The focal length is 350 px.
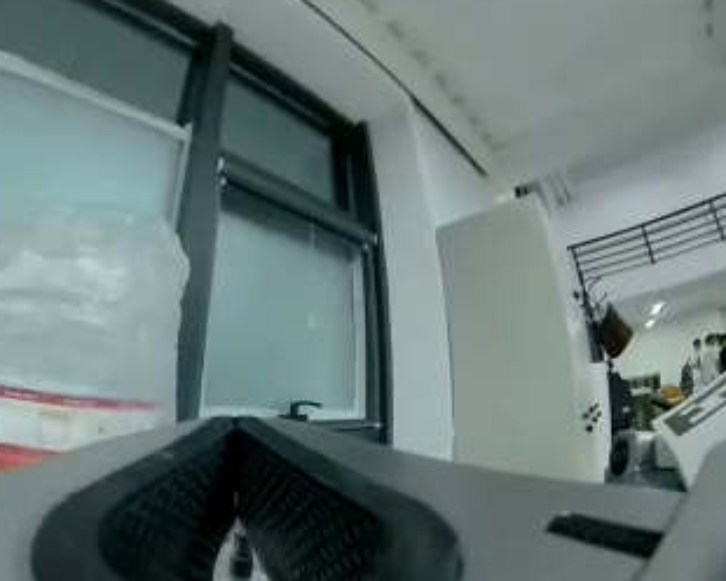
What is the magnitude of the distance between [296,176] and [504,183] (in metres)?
1.673

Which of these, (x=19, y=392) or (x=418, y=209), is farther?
(x=418, y=209)

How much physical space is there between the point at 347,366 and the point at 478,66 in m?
1.696

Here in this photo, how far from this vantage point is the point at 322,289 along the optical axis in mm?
1336

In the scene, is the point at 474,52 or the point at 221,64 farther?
the point at 474,52

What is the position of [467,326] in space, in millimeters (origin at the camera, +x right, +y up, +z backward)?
(365, -127, -1306)

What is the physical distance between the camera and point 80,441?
187 mm

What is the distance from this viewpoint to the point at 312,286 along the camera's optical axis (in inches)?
51.04

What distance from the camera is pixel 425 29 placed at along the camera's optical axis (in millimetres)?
1533

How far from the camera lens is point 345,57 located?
53.18 inches

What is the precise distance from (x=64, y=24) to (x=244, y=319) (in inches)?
45.16

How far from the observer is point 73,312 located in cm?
19.5

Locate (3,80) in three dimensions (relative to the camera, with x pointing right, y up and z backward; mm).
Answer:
(-850, 529, -474)

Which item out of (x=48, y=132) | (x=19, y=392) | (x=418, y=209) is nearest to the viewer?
(x=19, y=392)

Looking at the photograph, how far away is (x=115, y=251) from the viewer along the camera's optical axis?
0.228m

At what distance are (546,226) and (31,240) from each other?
134.6 centimetres

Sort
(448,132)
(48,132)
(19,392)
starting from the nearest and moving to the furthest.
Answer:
(19,392) → (48,132) → (448,132)

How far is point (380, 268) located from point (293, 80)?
922mm

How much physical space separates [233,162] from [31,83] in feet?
2.073

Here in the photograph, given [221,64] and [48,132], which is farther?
[221,64]

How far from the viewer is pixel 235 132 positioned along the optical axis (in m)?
1.188

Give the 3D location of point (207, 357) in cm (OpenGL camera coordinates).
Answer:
(-40.7, -19.1, -88.7)

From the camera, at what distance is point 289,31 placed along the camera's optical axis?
1172mm
